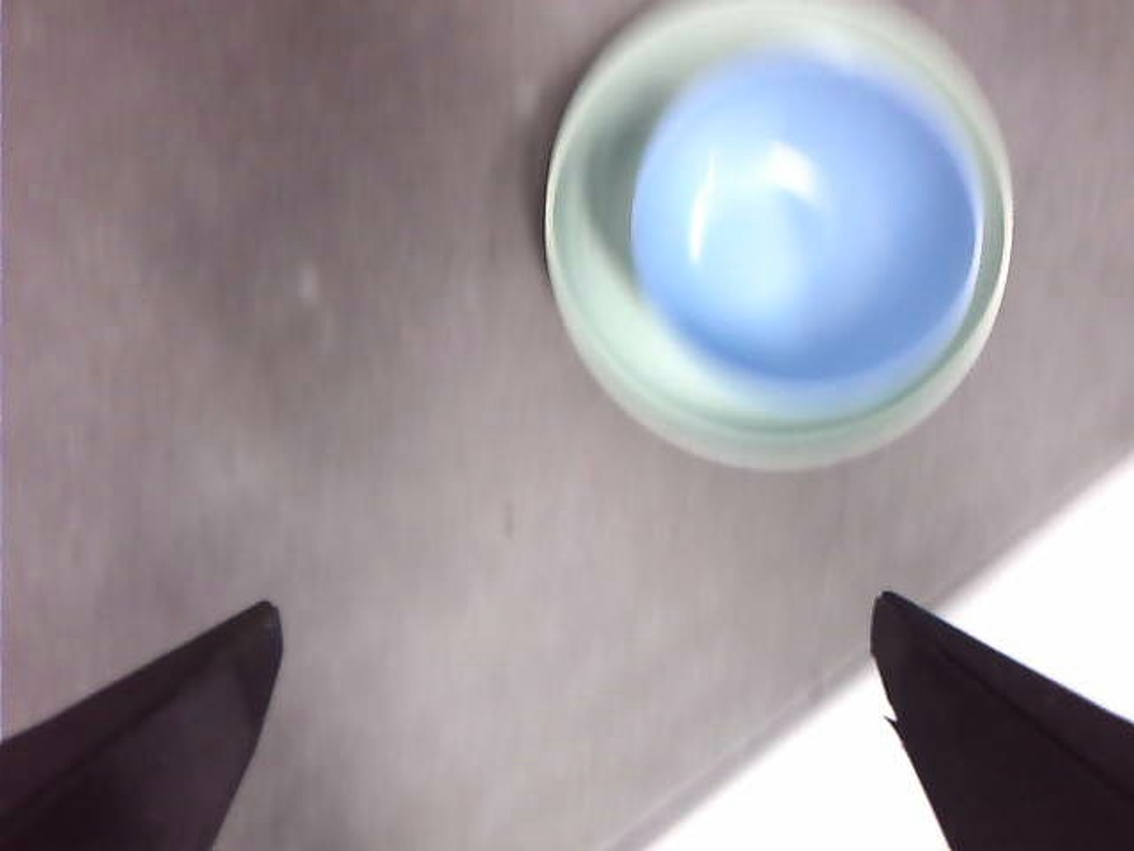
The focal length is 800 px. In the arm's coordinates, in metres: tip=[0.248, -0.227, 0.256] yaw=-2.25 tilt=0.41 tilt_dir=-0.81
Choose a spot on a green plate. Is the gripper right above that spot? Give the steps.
Green plate: at (663, 385)
Going straight down, the gripper lands at: (554, 516)
Error right in the image ≈ 0.049 m
Error up in the image ≈ 0.057 m
Image right, in the arm's axes = (cos(yaw), sin(yaw)) = (cos(-2.25), sin(-2.25)) = (-0.628, -0.778)
Image up, in the arm's axes = (-sin(yaw), cos(yaw)) = (0.778, -0.628)
Move = error right × image right + error up × image up = 0.049 × (-0.628, -0.778) + 0.057 × (0.778, -0.628) = (0.014, -0.074) m
Goal = tip + move = (0.248, -0.227) + (0.014, -0.074) = (0.262, -0.301) m
Length of the move = √(0.014² + (-0.074)²) = 0.075 m
Lined up (within 0.02 m)? 0.075 ≥ 0.02, so no
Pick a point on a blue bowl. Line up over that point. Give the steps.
Blue bowl: at (808, 217)
Going straight down, the gripper lands at: (554, 516)
Error right in the image ≈ 0.115 m
Error up in the image ≈ 0.134 m
Image right, in the arm's axes = (cos(yaw), sin(yaw)) = (cos(-2.25), sin(-2.25)) = (-0.628, -0.778)
Image up, in the arm's axes = (-sin(yaw), cos(yaw)) = (0.778, -0.628)
Move = error right × image right + error up × image up = 0.115 × (-0.628, -0.778) + 0.134 × (0.778, -0.628) = (0.032, -0.174) m
Goal = tip + move = (0.248, -0.227) + (0.032, -0.174) = (0.280, -0.401) m
Length of the move = √(0.032² + (-0.174)²) = 0.177 m
Lined up before moving (within 0.02 m)? 0.177 ≥ 0.02, so no
